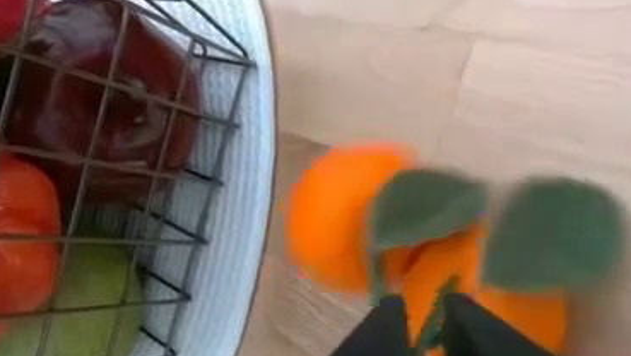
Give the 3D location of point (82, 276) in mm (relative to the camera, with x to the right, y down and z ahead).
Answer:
(-90, 39, 222)

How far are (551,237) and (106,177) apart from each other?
0.153 m

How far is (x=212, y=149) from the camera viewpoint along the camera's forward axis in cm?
24.3

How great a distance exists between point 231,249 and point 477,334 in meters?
0.160

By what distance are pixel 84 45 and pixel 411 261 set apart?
0.135m

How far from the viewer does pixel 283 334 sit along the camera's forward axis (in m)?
0.209

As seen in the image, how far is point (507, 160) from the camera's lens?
16.3 centimetres

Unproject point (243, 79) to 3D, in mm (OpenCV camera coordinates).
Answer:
(-29, -41, 239)

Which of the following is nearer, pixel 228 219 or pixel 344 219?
pixel 344 219

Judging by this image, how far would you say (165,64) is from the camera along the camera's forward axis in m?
0.215

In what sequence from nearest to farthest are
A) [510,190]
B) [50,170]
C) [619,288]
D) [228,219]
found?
[619,288] → [510,190] → [50,170] → [228,219]

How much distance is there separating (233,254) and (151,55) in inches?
3.22

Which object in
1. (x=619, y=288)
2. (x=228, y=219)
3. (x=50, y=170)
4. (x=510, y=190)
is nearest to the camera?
(x=619, y=288)

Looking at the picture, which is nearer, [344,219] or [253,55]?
[344,219]

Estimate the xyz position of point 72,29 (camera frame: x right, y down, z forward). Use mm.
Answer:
(-83, -50, 202)

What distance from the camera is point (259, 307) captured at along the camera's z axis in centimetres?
21.9

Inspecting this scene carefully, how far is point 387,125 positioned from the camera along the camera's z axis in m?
0.193

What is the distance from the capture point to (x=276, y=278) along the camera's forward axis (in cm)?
21.5

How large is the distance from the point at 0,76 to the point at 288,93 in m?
0.098

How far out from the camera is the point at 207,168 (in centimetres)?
24.4

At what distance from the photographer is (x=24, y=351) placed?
0.209m

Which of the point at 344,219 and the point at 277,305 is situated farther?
the point at 277,305

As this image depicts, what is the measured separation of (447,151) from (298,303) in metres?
0.080
